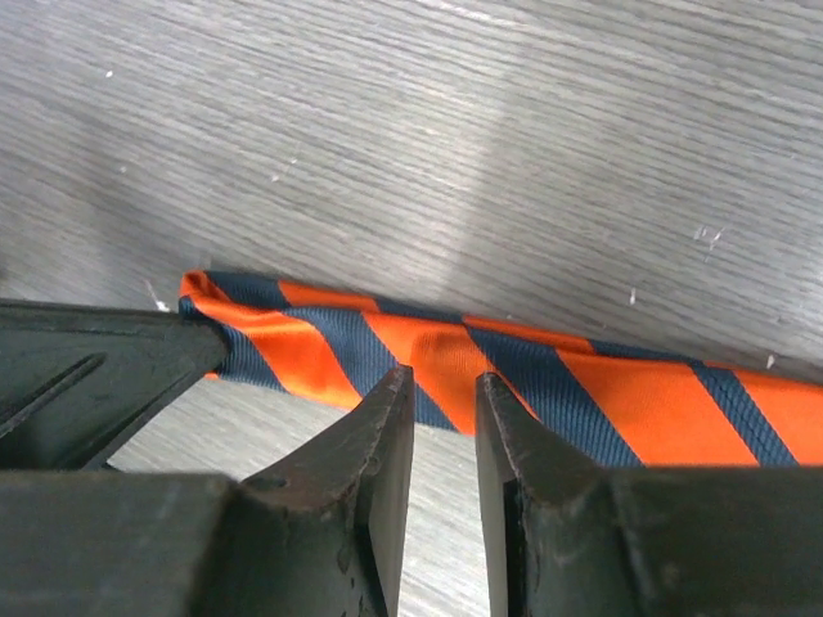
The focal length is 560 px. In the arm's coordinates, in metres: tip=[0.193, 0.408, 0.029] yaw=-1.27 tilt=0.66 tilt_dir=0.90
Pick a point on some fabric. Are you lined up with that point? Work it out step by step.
Fabric: pixel (647, 408)
Where the gripper would land if lowered vertically: (452, 372)
Gap right in the picture ≈ 0.052 m
Gap up in the picture ≈ 0.000 m
Picture right, in the arm's axes = (cos(yaw), sin(yaw)) = (cos(-1.27), sin(-1.27)) = (0.296, -0.955)
Picture up, in the arm's axes = (-sin(yaw), cos(yaw)) = (0.955, 0.296)
Move = gap right * picture right + gap up * picture up = 0.052 * (0.296, -0.955) + 0.000 * (0.955, 0.296) = (0.015, -0.050) m
Goal = tip + move = (0.193, 0.408) + (0.015, -0.050) = (0.208, 0.358) m
Length of the move = sqrt(0.015^2 + (-0.050)^2) = 0.052 m
Lined up (within 0.02 m)? 0.052 >= 0.02, so no
